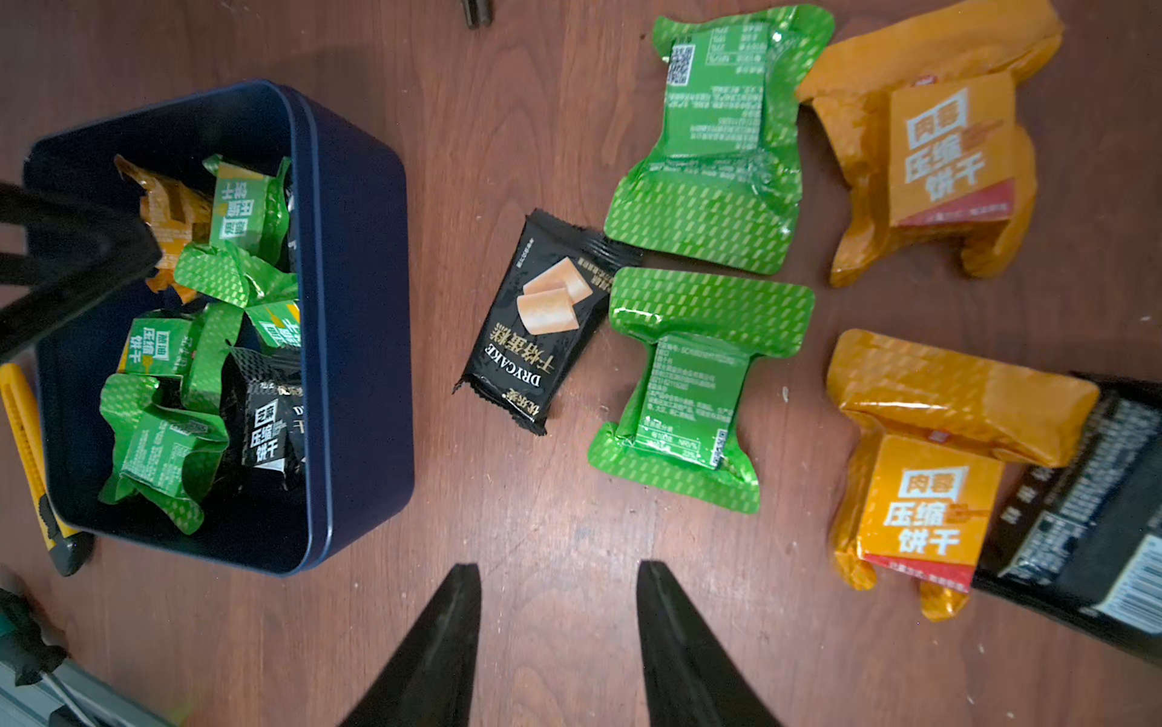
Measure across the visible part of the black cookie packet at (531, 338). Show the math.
True size ≈ 8.0 cm
Endpoints: (497, 405), (589, 229)
Apparent size = √((589 − 497)² + (405 − 229)²) = 199 px
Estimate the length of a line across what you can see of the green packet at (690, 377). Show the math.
True size ≈ 7.7 cm
Endpoints: (660, 488), (718, 276)
Apparent size = √((718 − 660)² + (488 − 276)²) = 220 px
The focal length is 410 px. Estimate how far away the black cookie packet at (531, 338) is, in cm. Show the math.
Distance from the camera = focal length × true size / apparent size = 410 × 8.0 / 199 = 16.5 cm
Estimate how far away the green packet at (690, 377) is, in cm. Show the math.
Distance from the camera = focal length × true size / apparent size = 410 × 7.7 / 220 = 14.3 cm
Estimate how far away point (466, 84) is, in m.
0.19
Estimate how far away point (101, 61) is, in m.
0.27
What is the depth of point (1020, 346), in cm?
13.7
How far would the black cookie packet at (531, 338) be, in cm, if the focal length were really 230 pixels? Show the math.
Distance from the camera = focal length × true size / apparent size = 230 × 8.0 / 199 = 9.2 cm
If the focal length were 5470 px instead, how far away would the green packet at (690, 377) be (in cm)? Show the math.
Distance from the camera = focal length × true size / apparent size = 5470 × 7.7 / 220 = 191.4 cm
